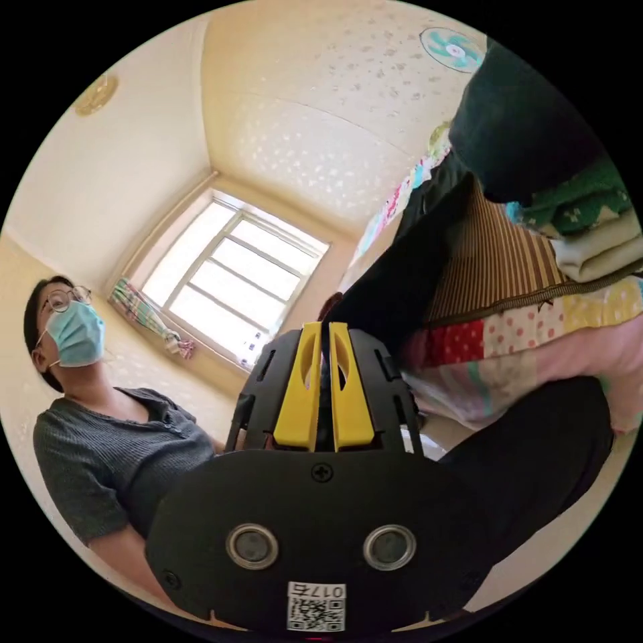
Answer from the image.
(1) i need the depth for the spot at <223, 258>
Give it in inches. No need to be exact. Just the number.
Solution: 85
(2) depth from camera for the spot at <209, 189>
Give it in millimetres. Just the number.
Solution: 1974
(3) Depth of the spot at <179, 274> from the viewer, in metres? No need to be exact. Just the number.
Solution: 2.00
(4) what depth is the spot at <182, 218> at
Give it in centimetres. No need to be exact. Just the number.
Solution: 187
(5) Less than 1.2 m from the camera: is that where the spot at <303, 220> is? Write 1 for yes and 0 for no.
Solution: 0
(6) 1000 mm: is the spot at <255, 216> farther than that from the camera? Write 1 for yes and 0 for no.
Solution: 1
